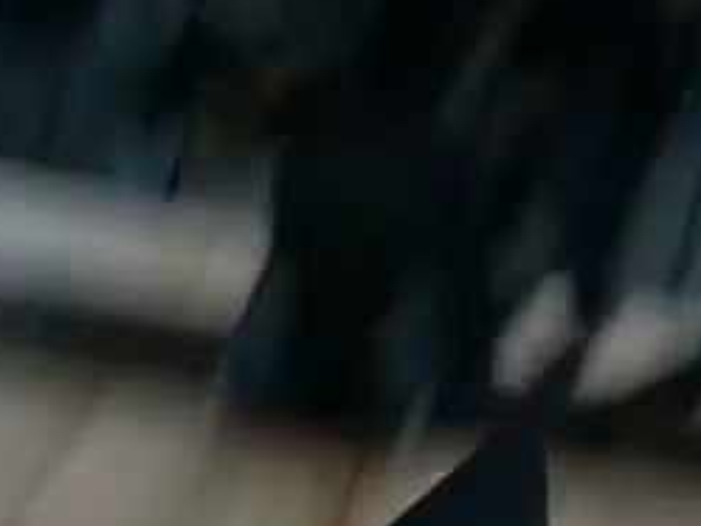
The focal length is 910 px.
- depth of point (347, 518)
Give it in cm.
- Approximately 51 cm.
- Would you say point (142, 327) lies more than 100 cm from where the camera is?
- no
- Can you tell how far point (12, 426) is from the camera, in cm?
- 56 cm or so.
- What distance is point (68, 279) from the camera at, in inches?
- Roughly 27 in from the viewpoint.
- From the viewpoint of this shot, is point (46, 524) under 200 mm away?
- no
